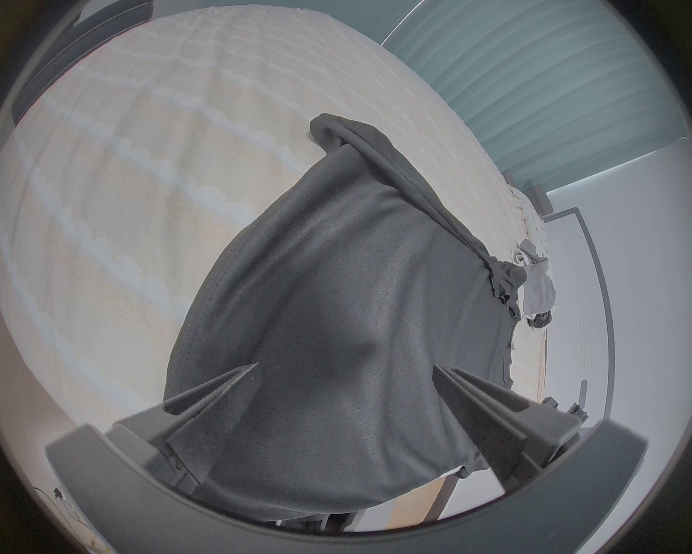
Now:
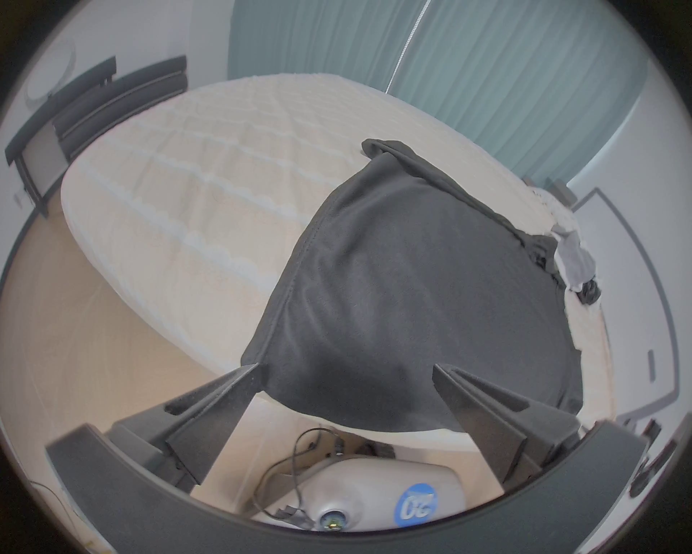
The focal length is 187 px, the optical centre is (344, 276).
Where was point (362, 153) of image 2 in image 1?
[311, 138]
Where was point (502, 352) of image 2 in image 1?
[429, 427]
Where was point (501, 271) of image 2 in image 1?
[458, 326]
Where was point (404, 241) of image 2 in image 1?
[338, 324]
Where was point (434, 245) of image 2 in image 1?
[381, 319]
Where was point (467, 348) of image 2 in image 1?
[389, 439]
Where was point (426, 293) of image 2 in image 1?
[352, 397]
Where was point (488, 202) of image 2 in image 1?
[468, 217]
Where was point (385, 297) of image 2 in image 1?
[296, 417]
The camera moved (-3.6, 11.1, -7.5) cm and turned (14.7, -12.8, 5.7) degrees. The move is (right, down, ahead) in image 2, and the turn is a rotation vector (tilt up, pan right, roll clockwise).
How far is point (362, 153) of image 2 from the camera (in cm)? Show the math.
In image 1: (311, 138)
Lens distortion: too large to triangulate
Depth ≈ 28.1 cm
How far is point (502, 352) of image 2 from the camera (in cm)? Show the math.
In image 1: (429, 427)
Lens distortion: too large to triangulate
Depth ≈ 17.1 cm
